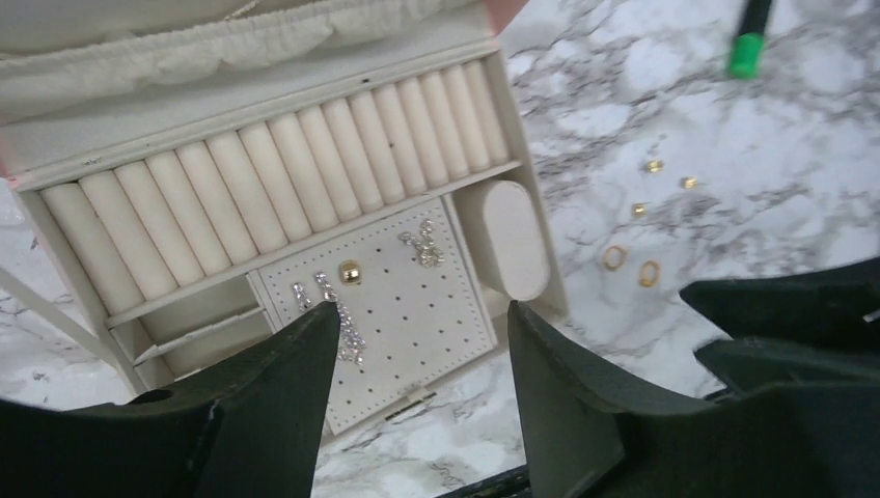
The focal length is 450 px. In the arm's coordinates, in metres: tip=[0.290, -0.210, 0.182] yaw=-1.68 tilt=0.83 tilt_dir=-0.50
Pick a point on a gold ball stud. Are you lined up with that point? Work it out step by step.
Gold ball stud: at (351, 270)
Where the gripper would land if lowered vertically: (360, 270)
Error right in the picture ≈ -0.005 m
Error up in the picture ≈ 0.001 m
Picture right, in the arm's axes = (cos(yaw), sin(yaw)) = (cos(-1.68), sin(-1.68)) = (-0.109, -0.994)
Picture up, in the arm's axes = (-sin(yaw), cos(yaw)) = (0.994, -0.109)
Move = error right * picture right + error up * picture up = -0.005 * (-0.109, -0.994) + 0.001 * (0.994, -0.109) = (0.002, 0.005) m
Target = tip + move = (0.290, -0.210) + (0.002, 0.005) = (0.292, -0.205) m
Length of the move = sqrt(0.002^2 + 0.005^2) = 0.005 m
Lined up (within 0.02 m)? 0.005 < 0.02, so yes
